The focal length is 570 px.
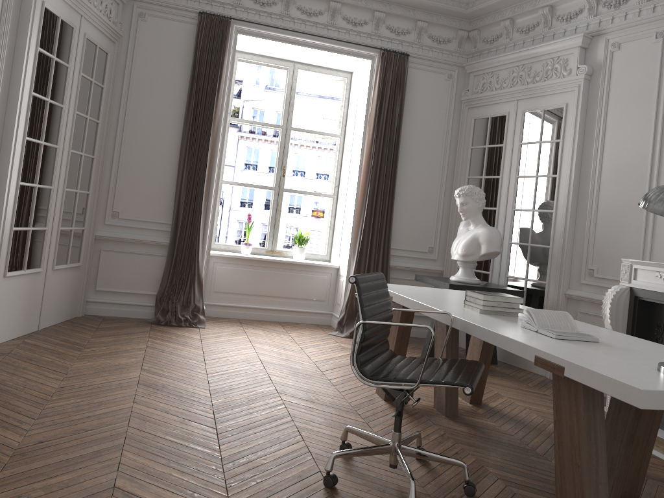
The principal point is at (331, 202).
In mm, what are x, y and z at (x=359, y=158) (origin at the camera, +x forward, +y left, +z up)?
(6326, -304, 485)

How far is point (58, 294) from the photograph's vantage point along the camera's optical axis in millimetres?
4960

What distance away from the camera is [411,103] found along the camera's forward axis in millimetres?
6476

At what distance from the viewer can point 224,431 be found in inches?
118

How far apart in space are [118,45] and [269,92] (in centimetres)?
424

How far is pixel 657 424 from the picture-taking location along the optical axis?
2220 millimetres

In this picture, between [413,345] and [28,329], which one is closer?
[28,329]

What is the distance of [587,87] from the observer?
5221mm

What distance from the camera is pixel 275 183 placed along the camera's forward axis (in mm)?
6733

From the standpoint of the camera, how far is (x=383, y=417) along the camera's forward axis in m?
3.52

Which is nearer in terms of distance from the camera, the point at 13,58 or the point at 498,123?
the point at 13,58

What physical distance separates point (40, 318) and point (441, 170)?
4.29m

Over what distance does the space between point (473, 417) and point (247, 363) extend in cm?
173

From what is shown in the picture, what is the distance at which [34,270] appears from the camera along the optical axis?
14.8ft

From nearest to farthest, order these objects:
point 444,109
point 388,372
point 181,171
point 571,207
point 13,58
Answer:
point 388,372 < point 13,58 < point 571,207 < point 181,171 < point 444,109

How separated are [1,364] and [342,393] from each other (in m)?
2.23

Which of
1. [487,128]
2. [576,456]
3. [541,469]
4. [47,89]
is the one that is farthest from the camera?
[487,128]

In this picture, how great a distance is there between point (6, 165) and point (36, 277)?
1.05 m

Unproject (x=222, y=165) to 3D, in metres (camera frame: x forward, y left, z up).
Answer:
(6.57, 1.25, 0.42)

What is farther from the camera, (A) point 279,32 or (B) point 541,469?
(A) point 279,32

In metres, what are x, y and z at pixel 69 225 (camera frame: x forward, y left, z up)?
(5.02, 2.30, -0.20)

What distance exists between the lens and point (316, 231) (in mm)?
9734

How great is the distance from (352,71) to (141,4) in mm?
2499
